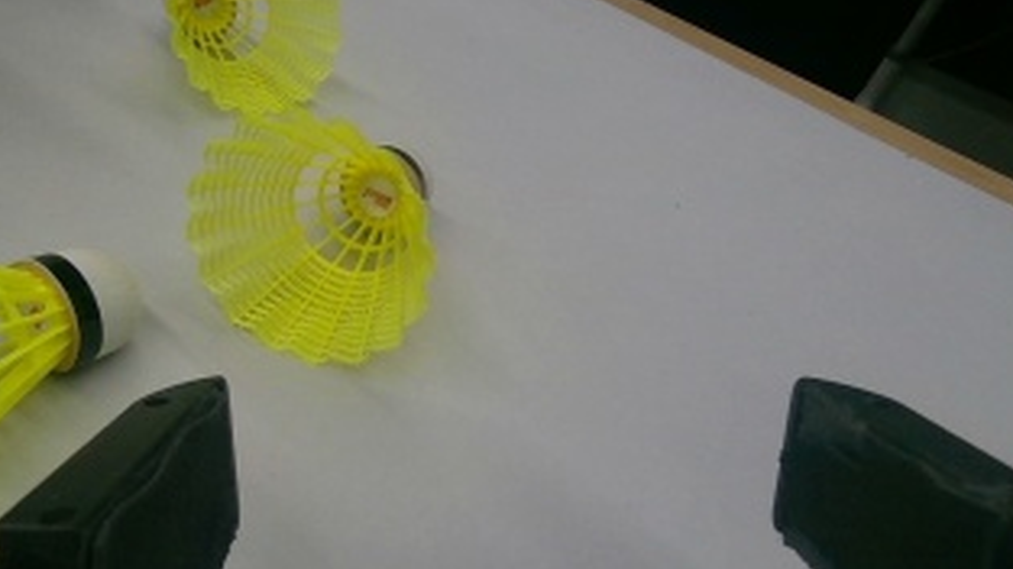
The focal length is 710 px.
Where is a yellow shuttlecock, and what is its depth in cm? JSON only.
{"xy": [309, 240], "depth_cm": 20.4}
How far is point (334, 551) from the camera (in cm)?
15.0
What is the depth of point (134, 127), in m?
0.24
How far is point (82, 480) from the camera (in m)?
0.07
